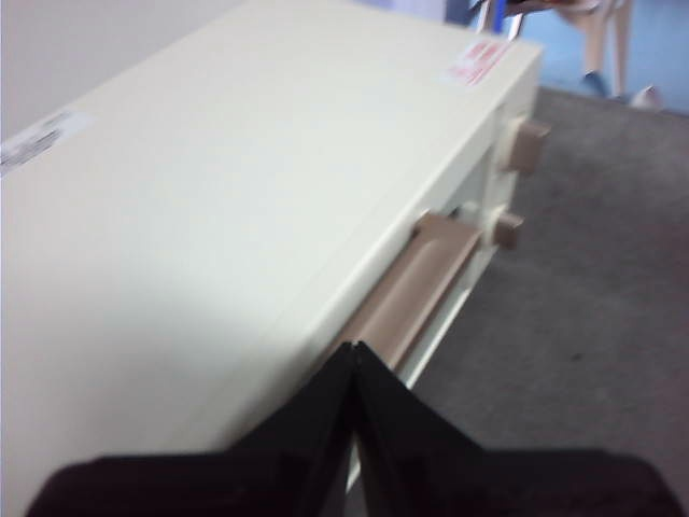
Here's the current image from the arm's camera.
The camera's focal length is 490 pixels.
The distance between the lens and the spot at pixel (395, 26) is 31.5 cm.
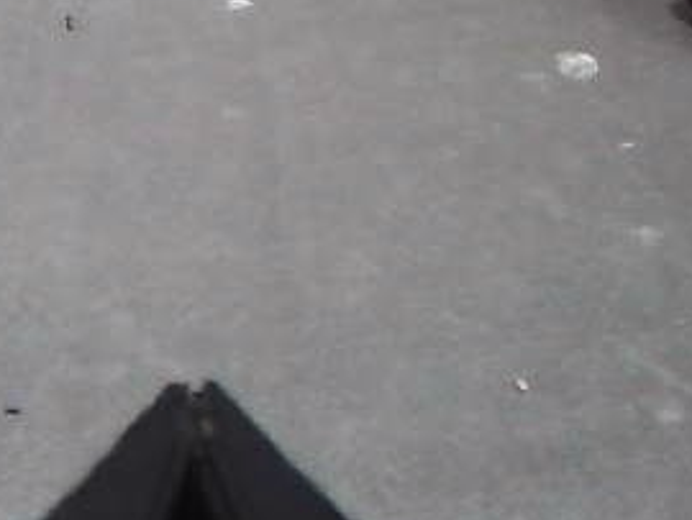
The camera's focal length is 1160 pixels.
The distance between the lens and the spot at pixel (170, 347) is 32.0 cm.
